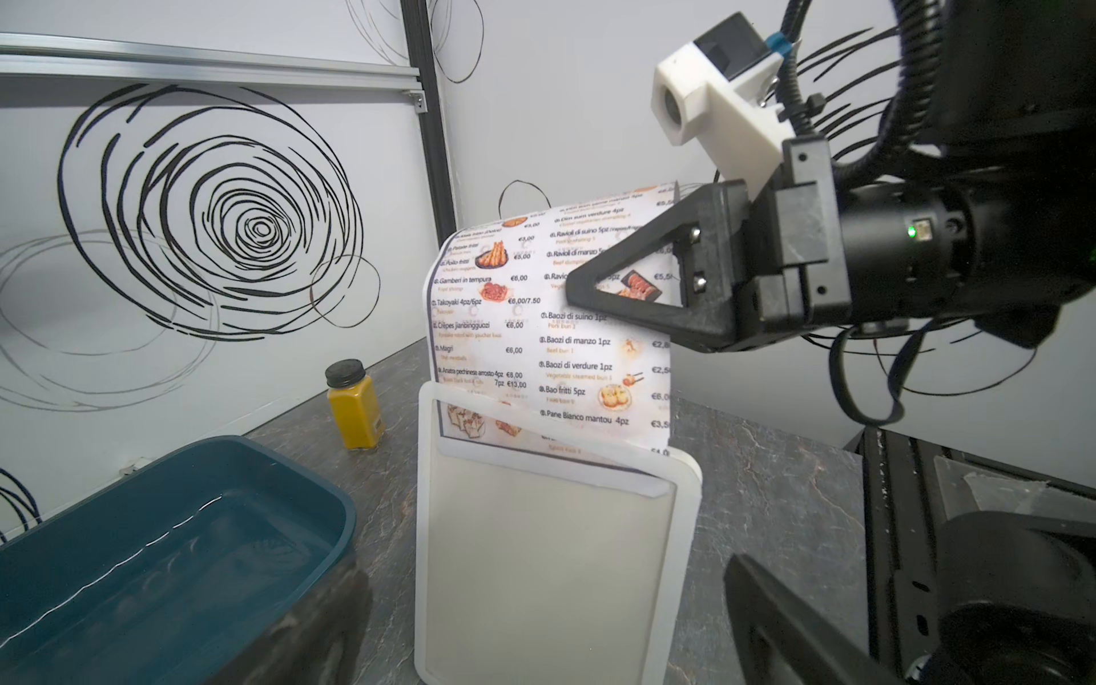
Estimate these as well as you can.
Prompt: If a robot cleared objects in order of distance from the camera, farthest first, would the curled menu be cleared before the yellow bottle at 351,395?
Response: no

Prompt: Consider two claims. First: the yellow bottle at 351,395 is farther from the lens than the curled menu. Second: the curled menu is farther from the lens than the yellow bottle at 351,395. Which one is wrong, the second claim or the first claim?
Response: the second claim

Prompt: After the wrist spins the camera 180 degrees about its viewing axis, where does the yellow bottle at 351,395 appear, left or right?
Response: right

Prompt: If I tell you to grab whichever is farther right in the image, which do you take, the yellow bottle at 351,395 or the curled menu?
Response: the curled menu

